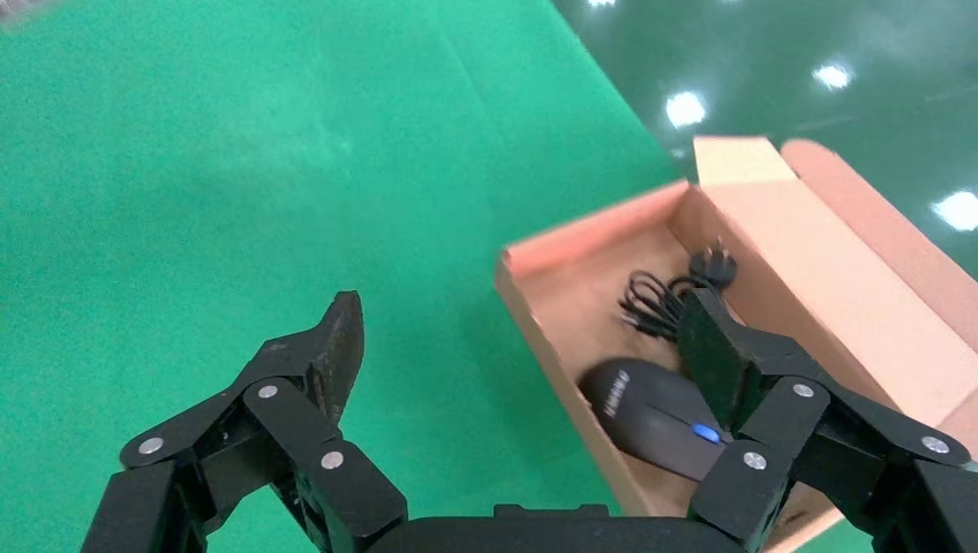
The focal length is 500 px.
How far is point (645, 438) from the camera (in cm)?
31.0
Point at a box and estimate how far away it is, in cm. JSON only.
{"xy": [577, 235], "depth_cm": 36.1}
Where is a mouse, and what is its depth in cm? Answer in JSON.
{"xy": [647, 415], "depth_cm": 31.4}
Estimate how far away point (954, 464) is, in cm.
8.2
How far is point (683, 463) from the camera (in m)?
0.304
